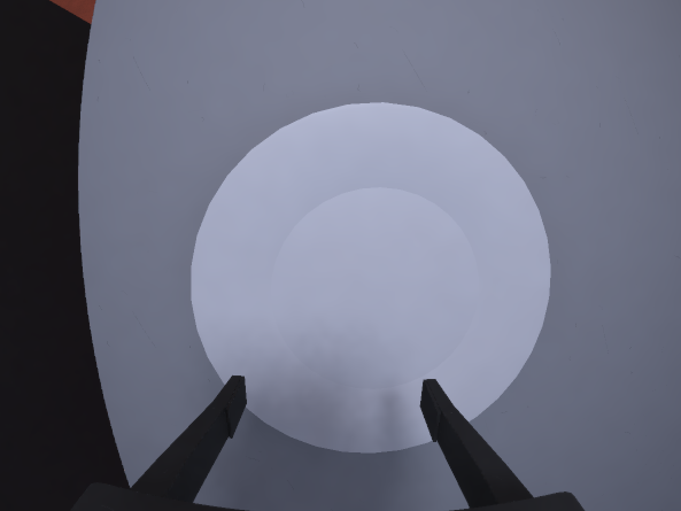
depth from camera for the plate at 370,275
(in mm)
about 257mm
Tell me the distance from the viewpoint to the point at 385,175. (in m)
about 0.242m
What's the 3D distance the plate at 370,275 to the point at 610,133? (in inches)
about 8.9in
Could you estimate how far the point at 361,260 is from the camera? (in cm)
about 25.5cm
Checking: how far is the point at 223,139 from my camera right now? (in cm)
about 24.1cm
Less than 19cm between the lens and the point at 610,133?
no
